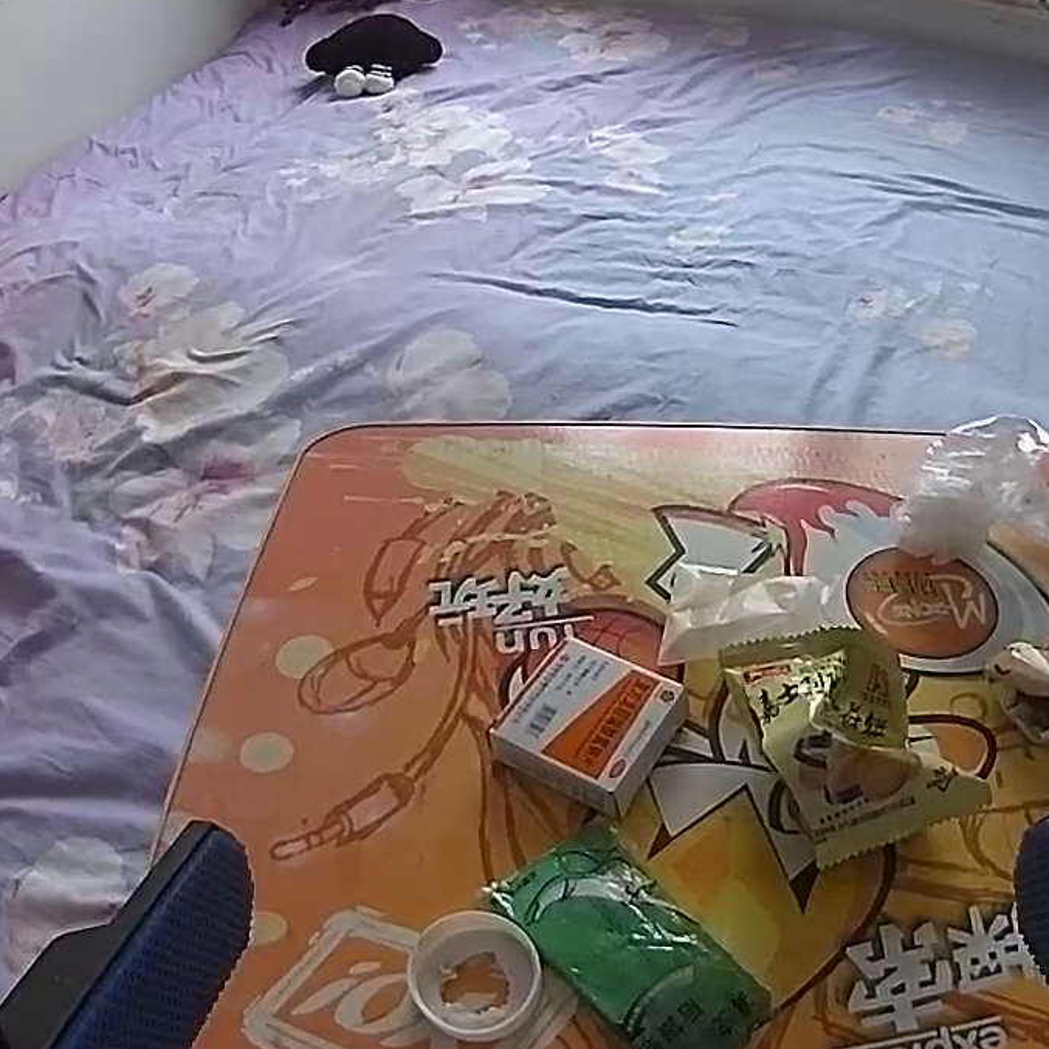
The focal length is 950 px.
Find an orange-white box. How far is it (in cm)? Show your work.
Position in the image: (588, 727)
Edge pixels: (526, 682), (655, 763)
Size in pixels = sqrt((655 - 526)^2 + (763 - 682)^2) = 152 px
Physical size: about 5.2 cm
Depth = focal length * physical size / size in pixels = 950 * 5.2 / 152 = 32.5 cm
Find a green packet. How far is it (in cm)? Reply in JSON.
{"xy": [632, 961], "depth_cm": 26.0}
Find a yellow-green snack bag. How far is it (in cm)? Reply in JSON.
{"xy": [842, 739], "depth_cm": 27.5}
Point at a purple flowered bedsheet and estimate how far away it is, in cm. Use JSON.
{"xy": [716, 219], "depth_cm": 110.3}
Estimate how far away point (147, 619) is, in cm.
67.7
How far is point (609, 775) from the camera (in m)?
0.30
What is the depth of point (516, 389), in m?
0.86
